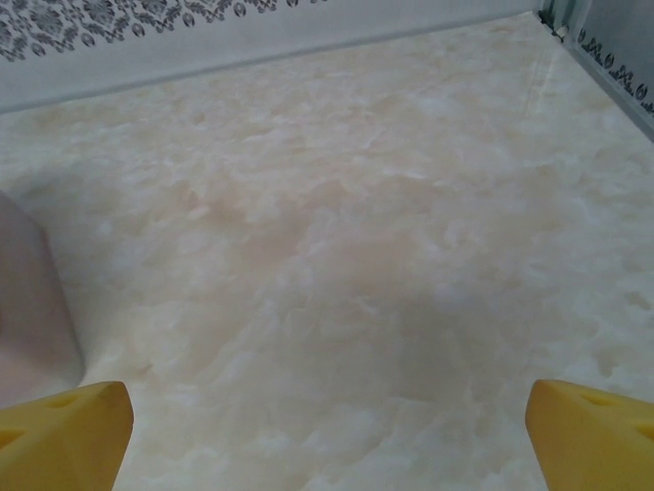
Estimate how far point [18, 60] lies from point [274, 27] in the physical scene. 11.9 in
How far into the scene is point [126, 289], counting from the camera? 11.4 in
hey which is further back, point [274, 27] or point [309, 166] Point [274, 27]
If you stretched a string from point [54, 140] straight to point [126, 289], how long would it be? 9.4 in
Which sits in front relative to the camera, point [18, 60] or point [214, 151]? Point [214, 151]
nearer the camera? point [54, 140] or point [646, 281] Point [646, 281]
